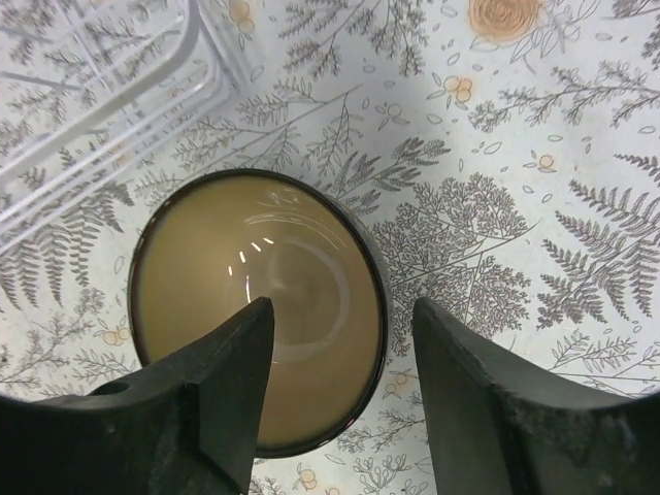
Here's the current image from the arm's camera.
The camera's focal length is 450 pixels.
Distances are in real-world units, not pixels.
Point column 463, row 56 lies at a distance from point column 462, row 117 of about 4 centimetres.
The front-to-back separation from point column 452, row 436 back to point column 374, row 144 is 17 centimetres.
Seen from the camera, point column 116, row 399 lies at a depth of 7 centimetres.
The range from the camera to point column 462, row 117 is 26 centimetres.
